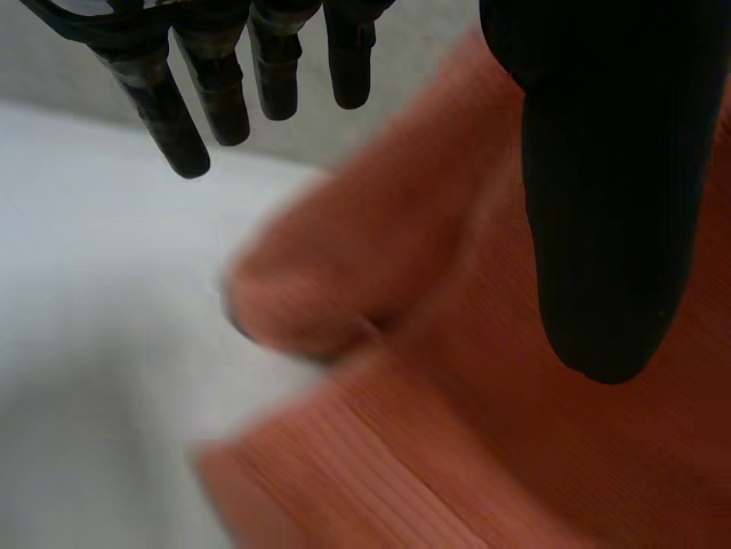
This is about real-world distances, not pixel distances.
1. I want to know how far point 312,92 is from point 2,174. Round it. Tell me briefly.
~46 cm
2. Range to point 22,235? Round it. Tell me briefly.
Estimated at 42 cm.
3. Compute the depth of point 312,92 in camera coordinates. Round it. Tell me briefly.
Roughly 75 cm from the viewpoint.
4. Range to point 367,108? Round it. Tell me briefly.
Maybe 82 cm.
